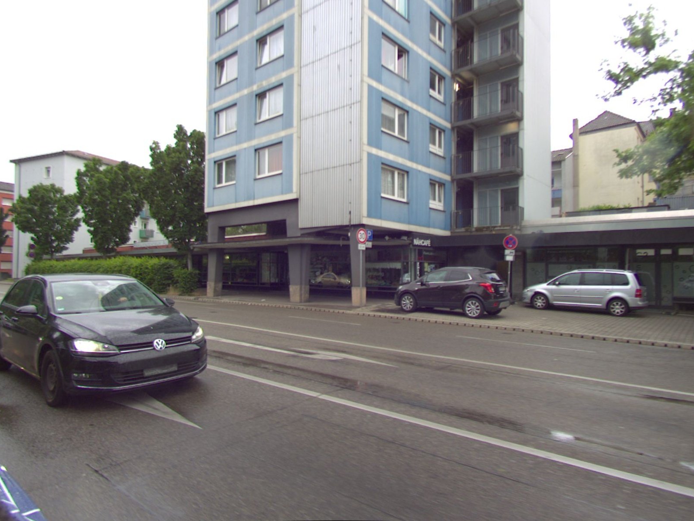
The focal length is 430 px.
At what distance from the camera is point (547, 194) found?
24622 millimetres

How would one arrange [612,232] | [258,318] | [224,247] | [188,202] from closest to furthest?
[258,318], [612,232], [224,247], [188,202]

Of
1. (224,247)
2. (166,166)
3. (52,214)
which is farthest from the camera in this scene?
(52,214)

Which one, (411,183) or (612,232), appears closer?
(612,232)

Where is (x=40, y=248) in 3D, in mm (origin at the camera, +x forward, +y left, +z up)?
(52537, 37702, 1419)

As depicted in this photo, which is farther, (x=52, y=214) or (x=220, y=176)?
(x=52, y=214)

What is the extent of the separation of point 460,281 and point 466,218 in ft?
36.4

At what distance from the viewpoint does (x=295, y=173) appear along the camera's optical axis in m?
19.6

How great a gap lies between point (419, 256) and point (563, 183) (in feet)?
97.3

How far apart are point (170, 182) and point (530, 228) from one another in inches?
797

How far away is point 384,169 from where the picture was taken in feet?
62.5

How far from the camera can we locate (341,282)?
23.9m

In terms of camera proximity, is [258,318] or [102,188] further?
[102,188]

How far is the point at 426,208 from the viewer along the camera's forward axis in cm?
2109

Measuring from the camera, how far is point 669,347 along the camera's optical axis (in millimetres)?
10089

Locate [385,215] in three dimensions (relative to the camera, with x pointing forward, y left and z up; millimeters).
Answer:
(18479, -1624, 1851)

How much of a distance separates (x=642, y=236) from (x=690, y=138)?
20.0 ft

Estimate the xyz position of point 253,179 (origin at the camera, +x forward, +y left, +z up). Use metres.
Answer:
(21.58, 4.70, 3.93)

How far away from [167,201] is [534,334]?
22317 mm

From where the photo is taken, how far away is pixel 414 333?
35.4ft

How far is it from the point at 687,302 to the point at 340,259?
15.0 metres

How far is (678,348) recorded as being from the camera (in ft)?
32.6

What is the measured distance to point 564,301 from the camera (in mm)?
17043
